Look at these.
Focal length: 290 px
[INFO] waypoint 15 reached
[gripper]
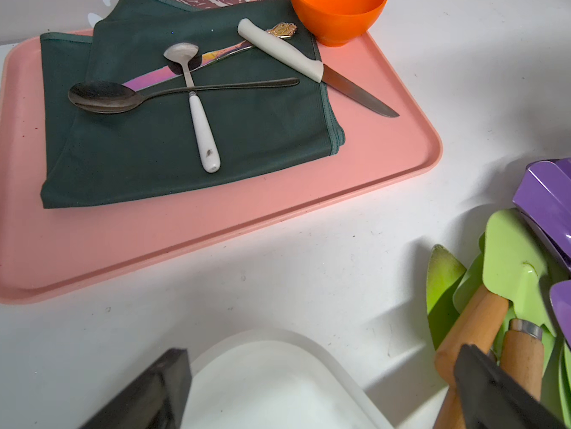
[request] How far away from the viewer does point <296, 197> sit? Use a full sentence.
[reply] In camera coordinates, point <296, 197> has a depth of 25.3 cm.
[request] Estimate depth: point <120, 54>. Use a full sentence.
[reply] The estimated depth of point <120, 54> from the camera is 31.5 cm.
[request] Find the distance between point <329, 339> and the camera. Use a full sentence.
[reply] In camera coordinates, point <329, 339> has a depth of 20.8 cm.
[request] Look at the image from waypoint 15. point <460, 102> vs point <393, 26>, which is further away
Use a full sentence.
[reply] For point <460, 102> versus point <393, 26>, the deeper object is point <393, 26>.
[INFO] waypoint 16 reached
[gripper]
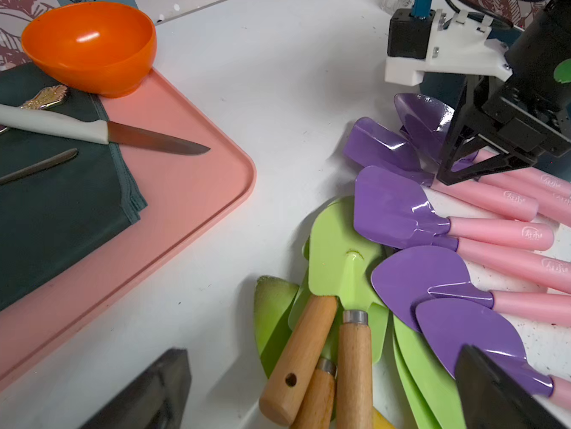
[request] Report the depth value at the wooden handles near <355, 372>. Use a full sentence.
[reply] The distance from the camera to the wooden handles near <355, 372> comes out to 18.3 cm.
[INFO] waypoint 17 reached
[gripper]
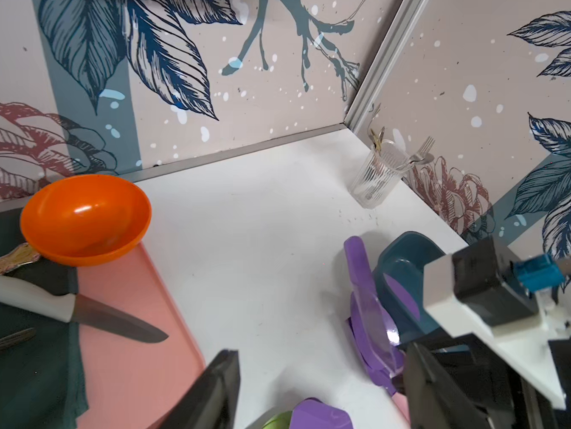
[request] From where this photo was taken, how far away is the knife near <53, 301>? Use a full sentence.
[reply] From the lens, the knife near <53, 301> is about 32.5 cm away.
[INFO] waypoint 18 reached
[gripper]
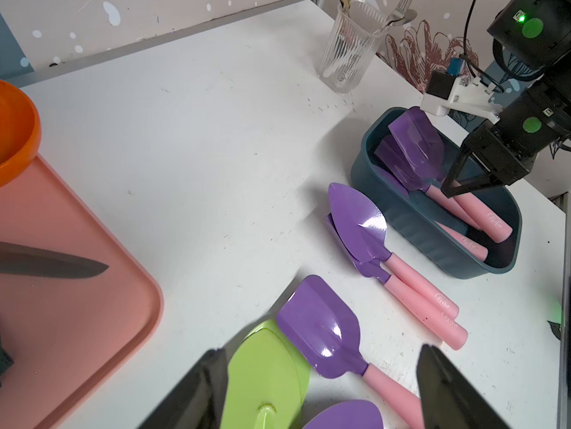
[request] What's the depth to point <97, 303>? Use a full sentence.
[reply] The range from the camera to point <97, 303> is 27.1 cm.
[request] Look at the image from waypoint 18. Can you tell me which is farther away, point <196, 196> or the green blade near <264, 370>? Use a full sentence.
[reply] Given point <196, 196> and the green blade near <264, 370>, the farther one from the lens is point <196, 196>.
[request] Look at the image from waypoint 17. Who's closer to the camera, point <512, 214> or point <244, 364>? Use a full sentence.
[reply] From the camera's viewpoint, the closer of point <512, 214> and point <244, 364> is point <244, 364>.
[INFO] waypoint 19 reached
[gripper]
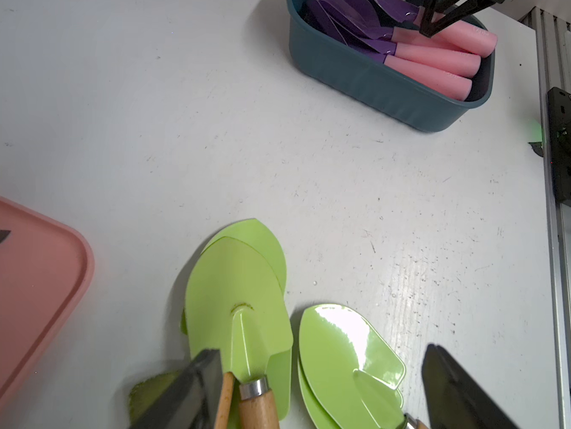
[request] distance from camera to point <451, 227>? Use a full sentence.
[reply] The z-distance from the camera to point <451, 227> is 29.3 cm.
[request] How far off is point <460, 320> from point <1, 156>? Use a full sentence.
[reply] The vector from point <1, 156> to point <460, 320> has a length of 42.2 cm.
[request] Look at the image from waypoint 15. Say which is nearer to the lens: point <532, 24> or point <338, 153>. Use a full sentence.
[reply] Of point <532, 24> and point <338, 153>, the lower depth value goes to point <338, 153>.
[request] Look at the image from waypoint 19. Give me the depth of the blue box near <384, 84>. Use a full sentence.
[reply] Along the camera's viewing axis, the blue box near <384, 84> is 28.6 cm out.
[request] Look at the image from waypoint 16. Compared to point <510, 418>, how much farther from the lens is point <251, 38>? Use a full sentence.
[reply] From the camera, point <251, 38> is more distant than point <510, 418> by 34.8 cm.
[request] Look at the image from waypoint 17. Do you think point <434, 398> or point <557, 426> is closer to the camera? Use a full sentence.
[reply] Comparing point <434, 398> with point <557, 426>, the nearer to the camera is point <434, 398>.
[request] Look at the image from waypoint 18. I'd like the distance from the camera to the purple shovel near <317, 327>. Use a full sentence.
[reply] Measured from the camera, the purple shovel near <317, 327> is 27.9 cm away.
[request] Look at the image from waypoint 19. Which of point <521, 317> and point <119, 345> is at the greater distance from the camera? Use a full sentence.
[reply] Between point <521, 317> and point <119, 345>, the one lying at greater depth is point <521, 317>.
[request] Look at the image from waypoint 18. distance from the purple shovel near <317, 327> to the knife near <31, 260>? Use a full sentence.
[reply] A string stretched from the purple shovel near <317, 327> to the knife near <31, 260> would measure 25.0 cm.
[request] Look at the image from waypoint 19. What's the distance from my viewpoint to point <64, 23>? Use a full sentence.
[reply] Point <64, 23> sits 32.2 cm from the camera.
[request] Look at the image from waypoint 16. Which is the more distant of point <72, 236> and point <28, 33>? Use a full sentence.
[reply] Between point <72, 236> and point <28, 33>, the one lying at greater depth is point <28, 33>.
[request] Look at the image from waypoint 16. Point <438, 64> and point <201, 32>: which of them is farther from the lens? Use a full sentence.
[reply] As for point <438, 64> and point <201, 32>, the farther away is point <201, 32>.
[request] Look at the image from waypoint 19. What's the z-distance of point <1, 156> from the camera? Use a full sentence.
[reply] The camera sees point <1, 156> at a depth of 26.6 cm.
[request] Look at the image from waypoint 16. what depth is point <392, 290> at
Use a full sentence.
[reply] The estimated depth of point <392, 290> from the camera is 21.8 cm.
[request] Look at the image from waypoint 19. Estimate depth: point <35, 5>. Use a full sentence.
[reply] From where the picture was taken, point <35, 5> is about 32.5 cm away.
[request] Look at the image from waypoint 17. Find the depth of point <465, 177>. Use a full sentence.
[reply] The distance from the camera to point <465, 177> is 65.4 cm.
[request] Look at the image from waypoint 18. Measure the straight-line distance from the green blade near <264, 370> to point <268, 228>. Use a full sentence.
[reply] Measured point to point, the green blade near <264, 370> and point <268, 228> are 13.9 cm apart.
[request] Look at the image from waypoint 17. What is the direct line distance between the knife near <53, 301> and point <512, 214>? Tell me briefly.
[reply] Straight-line distance, the knife near <53, 301> to point <512, 214>: 81.1 cm.
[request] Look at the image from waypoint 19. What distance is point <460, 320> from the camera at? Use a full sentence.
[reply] The estimated depth of point <460, 320> from the camera is 25.9 cm.
